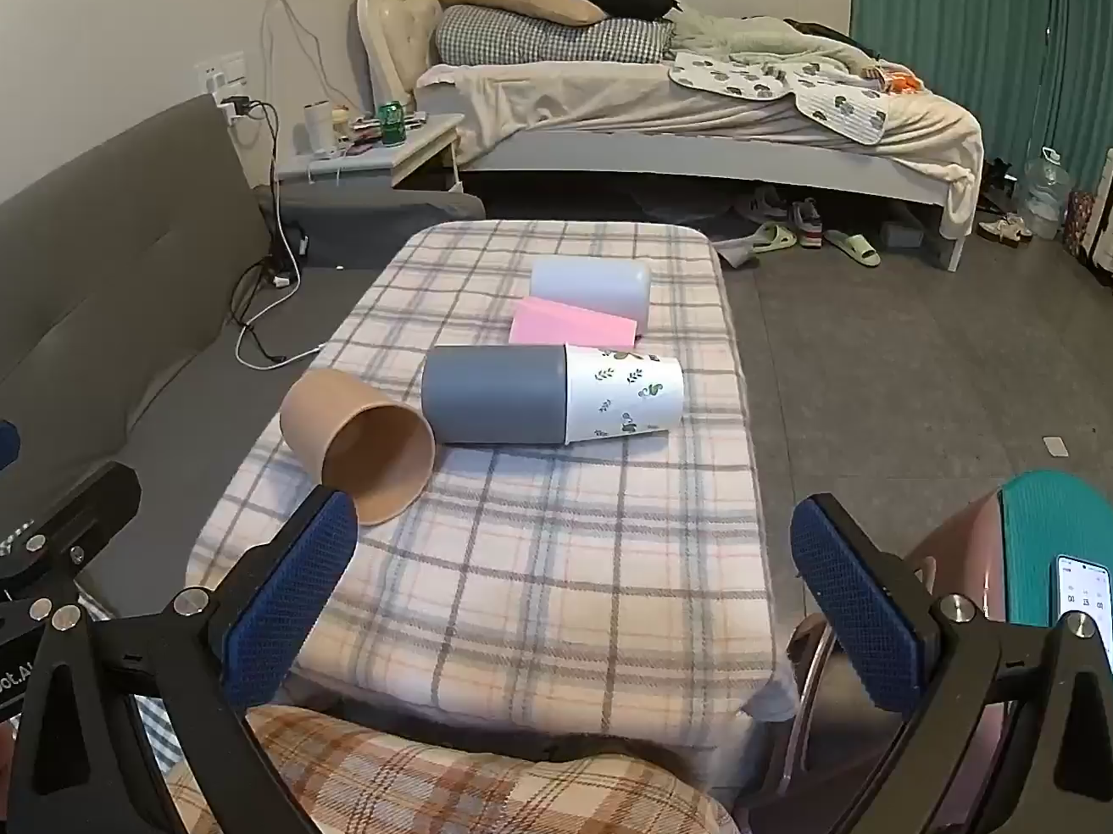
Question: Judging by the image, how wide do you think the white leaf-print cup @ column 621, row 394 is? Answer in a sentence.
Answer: Edge to edge, the white leaf-print cup @ column 621, row 394 spans 2.2 inches.

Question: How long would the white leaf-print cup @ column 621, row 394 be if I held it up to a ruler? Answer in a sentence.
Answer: Physically, the white leaf-print cup @ column 621, row 394 is about 3.2 inches in length.

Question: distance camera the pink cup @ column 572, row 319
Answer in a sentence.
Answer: Along the camera's viewing axis, the pink cup @ column 572, row 319 is 16.1 inches out.

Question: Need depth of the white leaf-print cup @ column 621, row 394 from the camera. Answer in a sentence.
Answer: The white leaf-print cup @ column 621, row 394 is at a depth of 13.7 inches.

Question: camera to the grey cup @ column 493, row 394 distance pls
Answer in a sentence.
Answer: The distance from the camera to the grey cup @ column 493, row 394 is 13.5 inches.

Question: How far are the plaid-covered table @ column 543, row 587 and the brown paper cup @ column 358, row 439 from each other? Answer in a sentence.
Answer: The vector from the plaid-covered table @ column 543, row 587 to the brown paper cup @ column 358, row 439 has a length of 7.5 inches.

